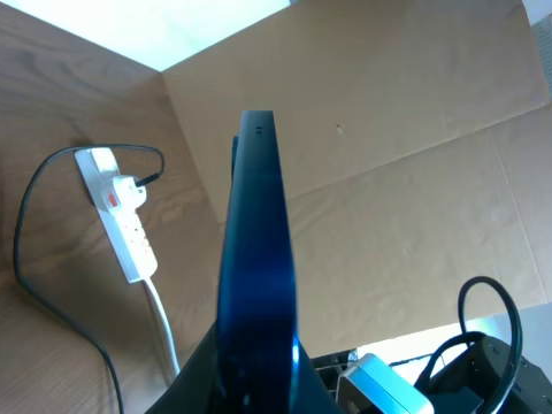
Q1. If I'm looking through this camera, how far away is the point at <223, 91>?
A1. around 91.7 centimetres

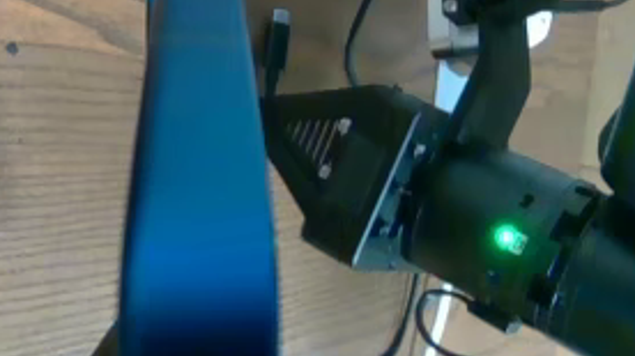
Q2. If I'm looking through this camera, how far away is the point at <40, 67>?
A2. around 25.1 centimetres

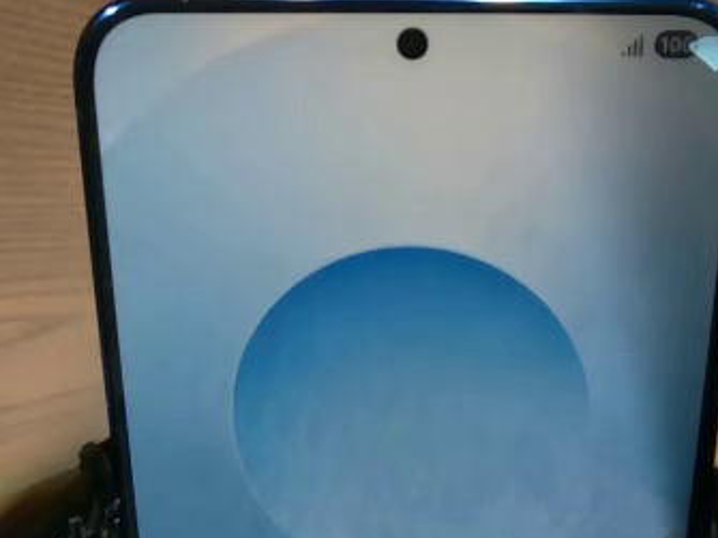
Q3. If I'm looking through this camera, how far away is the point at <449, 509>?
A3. around 8.7 centimetres

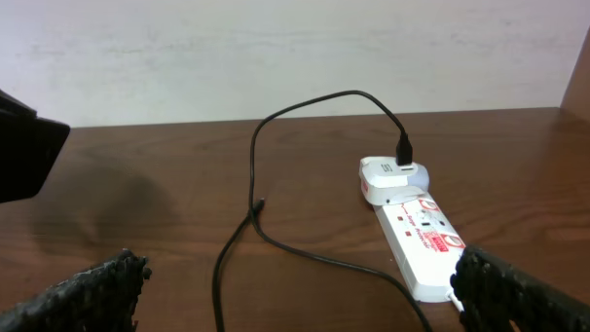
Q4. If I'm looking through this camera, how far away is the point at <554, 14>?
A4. around 55.3 centimetres

